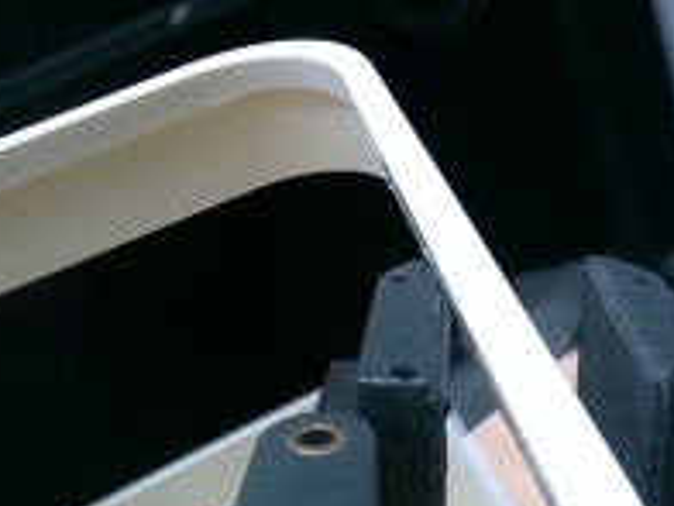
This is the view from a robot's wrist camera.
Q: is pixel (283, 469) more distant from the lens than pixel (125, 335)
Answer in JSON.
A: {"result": false}
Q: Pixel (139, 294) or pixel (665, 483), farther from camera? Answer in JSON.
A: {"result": "pixel (139, 294)"}
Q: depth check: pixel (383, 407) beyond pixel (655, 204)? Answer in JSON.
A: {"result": false}
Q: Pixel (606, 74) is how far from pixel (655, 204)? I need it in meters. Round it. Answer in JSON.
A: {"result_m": 0.3}
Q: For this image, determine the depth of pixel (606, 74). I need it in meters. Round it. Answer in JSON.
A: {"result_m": 1.5}
